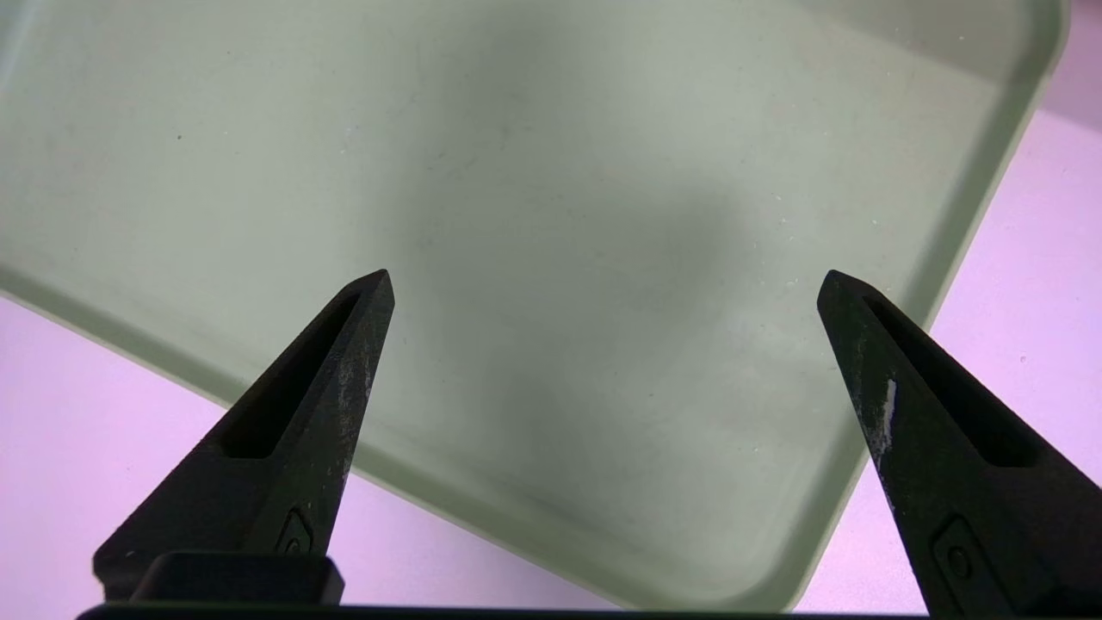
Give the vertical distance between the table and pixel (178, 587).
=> 6.4in
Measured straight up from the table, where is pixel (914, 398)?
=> 4.9in
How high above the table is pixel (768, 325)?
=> 0.0in
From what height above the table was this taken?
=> 8.4in
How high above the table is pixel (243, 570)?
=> 6.3in
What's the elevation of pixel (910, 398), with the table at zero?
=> 4.9in
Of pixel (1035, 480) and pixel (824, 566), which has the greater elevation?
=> pixel (1035, 480)
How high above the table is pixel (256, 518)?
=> 6.0in
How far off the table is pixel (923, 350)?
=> 4.7in
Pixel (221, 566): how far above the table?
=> 6.3in
